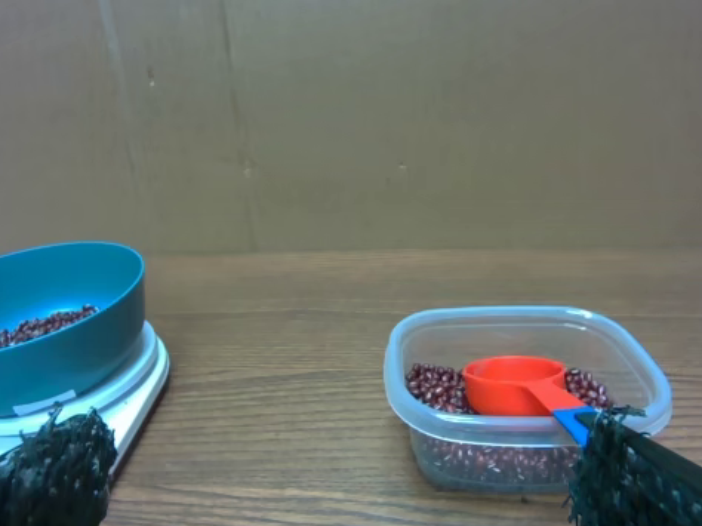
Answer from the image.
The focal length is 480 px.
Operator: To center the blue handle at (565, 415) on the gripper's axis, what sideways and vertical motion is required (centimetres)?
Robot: Right 10.5 cm; down 9.6 cm.
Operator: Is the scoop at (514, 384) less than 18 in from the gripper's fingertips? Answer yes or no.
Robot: Yes.
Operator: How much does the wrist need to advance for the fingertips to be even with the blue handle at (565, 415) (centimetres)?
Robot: 11.4 cm.
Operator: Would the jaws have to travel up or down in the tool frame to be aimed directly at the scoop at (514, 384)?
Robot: Down.
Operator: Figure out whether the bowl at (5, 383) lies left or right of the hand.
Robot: Left.
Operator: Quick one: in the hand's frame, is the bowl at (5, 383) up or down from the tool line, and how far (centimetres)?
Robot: Down 11.5 cm.
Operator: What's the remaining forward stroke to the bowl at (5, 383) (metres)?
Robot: 0.160 m.
